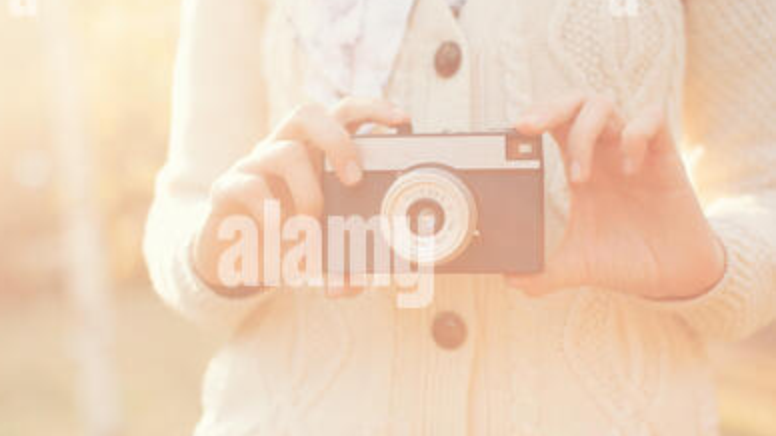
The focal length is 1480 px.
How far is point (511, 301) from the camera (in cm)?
86.0
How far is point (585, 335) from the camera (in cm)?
85.3
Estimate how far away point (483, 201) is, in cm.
82.9
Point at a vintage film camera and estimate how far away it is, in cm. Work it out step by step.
Location: (441, 205)
Edges: (325, 213), (543, 197)
Size in the image = sqrt((543 - 325)**2 + (213 - 197)**2) = 219 px
Physical size ~ 12.1 cm
Distance from the camera = focal length * physical size / size in the image = 1480 * 12.1 / 219 = 81.8 cm
